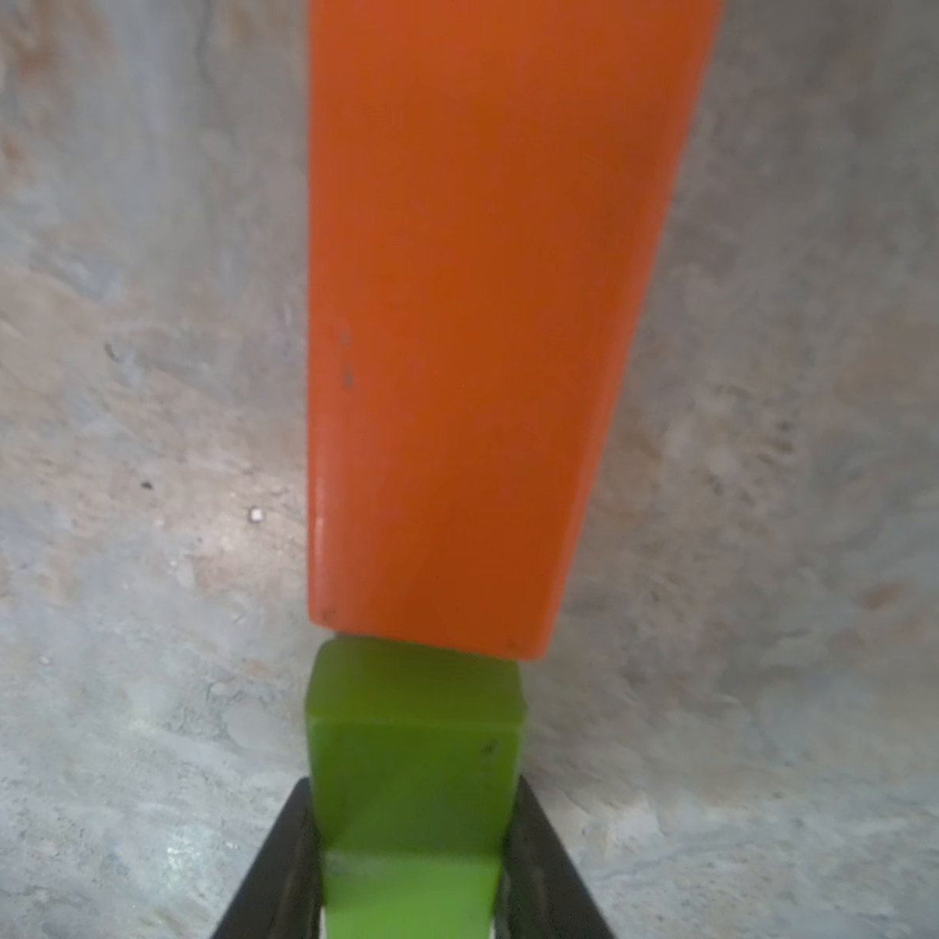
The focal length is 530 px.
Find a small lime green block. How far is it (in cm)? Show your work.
Position in the image: (411, 800)
Edge pixels: (311, 787), (516, 787)
Apparent span = 516 - 311 = 205 px
Actual span ≈ 2.9 cm
Distance = focal length · actual span / apparent span = 530 · 2.9 / 205 = 7.5 cm
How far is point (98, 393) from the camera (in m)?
0.073
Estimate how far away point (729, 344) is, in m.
0.061
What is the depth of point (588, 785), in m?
0.095
